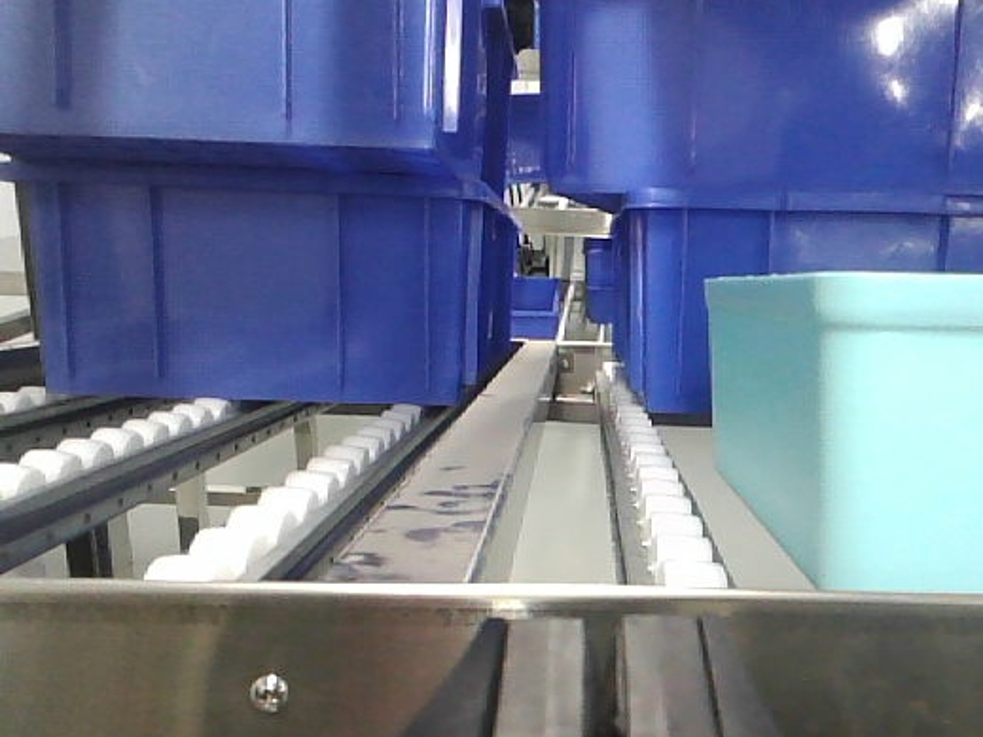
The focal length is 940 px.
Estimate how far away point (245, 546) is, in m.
0.340
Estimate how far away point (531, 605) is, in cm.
24.4
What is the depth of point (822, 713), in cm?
24.3
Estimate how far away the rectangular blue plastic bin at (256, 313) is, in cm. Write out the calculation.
Actual span ≈ 16.3 cm
Edge pixels: (254, 396), (260, 171)
Apparent span = √((260 - 254)² + (396 - 171)²) = 225 px
Distance = focal length × actual span / apparent span = 940 × 16.3 / 225 = 68.1 cm
